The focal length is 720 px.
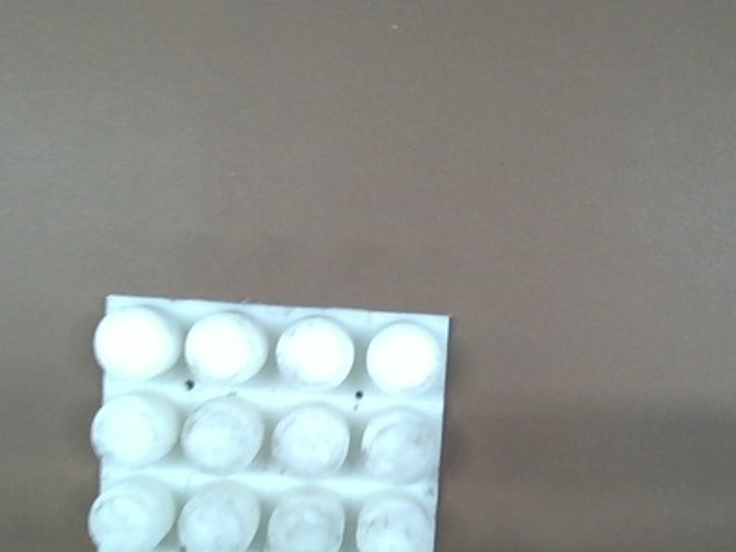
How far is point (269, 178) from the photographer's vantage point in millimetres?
276

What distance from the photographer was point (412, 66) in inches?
10.85

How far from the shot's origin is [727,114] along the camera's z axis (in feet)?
0.892

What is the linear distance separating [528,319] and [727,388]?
0.082m

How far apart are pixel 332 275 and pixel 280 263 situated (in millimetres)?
20

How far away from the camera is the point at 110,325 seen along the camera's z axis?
0.254 metres

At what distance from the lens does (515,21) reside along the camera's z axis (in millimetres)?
275

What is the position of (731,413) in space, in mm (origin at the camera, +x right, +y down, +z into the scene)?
(140, 53, 268)

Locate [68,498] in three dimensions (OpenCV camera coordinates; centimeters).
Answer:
(-11.6, 8.6, 27.5)

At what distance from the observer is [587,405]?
0.270 m

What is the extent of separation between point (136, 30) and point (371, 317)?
138 mm

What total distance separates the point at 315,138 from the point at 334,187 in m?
0.019

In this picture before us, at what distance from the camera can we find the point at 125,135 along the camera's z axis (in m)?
0.278

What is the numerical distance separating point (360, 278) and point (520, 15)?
0.115 metres

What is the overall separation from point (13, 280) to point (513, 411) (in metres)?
0.196

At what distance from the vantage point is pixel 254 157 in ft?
0.907

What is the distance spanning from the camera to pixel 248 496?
0.877 feet

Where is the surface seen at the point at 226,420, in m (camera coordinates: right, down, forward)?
(-0.050, 0.051, 0.254)
